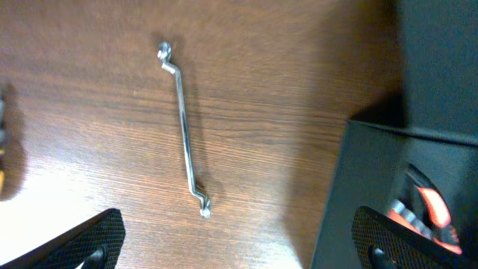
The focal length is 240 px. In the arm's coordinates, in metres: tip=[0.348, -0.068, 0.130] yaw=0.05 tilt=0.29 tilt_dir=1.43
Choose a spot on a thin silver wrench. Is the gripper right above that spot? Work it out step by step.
Thin silver wrench: at (168, 66)
Spot straight below the gripper: (230, 144)
Gap right in the picture ≈ -0.053 m
Gap up in the picture ≈ 0.071 m
Picture right, in the arm's axes = (cos(yaw), sin(yaw)) = (cos(0.05), sin(0.05)) = (0.999, 0.050)
Picture up, in the arm's axes = (-sin(yaw), cos(yaw)) = (-0.050, 0.999)
Move = gap right × picture right + gap up × picture up = -0.053 × (0.999, 0.050) + 0.071 × (-0.050, 0.999) = (-0.056, 0.068) m
New position = tip + move = (0.348, -0.068) + (-0.056, 0.068) = (0.292, 0.000) m
Length of the move = √((-0.056)² + 0.068²) = 0.088 m
Lined up (within 0.02 m)? 0.088 ≥ 0.02, so no
